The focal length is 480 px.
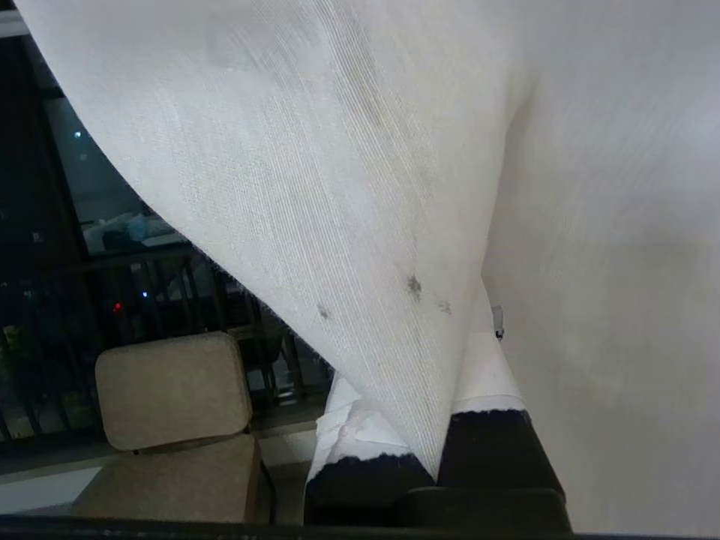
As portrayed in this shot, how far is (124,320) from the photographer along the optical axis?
6.791 feet

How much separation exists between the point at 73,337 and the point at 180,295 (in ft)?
1.611

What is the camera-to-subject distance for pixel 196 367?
6.165 ft

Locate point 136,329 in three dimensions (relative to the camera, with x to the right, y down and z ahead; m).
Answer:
(-0.957, 0.257, 2.083)

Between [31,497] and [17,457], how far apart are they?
18.8cm

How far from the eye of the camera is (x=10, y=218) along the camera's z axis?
1920mm

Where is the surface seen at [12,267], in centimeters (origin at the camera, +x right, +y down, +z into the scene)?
(-140.9, -1.1, 196.9)

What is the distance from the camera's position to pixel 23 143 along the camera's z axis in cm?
185.2

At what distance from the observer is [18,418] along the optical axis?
2146 mm

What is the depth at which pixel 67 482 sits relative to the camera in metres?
2.102

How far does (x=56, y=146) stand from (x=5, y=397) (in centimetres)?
112.5

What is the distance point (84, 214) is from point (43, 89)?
476 mm

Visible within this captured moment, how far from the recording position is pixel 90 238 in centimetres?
197.0

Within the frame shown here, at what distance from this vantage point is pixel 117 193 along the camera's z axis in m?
1.936

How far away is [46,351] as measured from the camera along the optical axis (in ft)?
6.813

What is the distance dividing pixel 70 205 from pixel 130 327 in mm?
550

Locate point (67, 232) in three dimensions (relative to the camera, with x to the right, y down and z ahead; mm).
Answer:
(-1176, -149, 1956)

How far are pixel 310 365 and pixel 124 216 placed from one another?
3.281ft
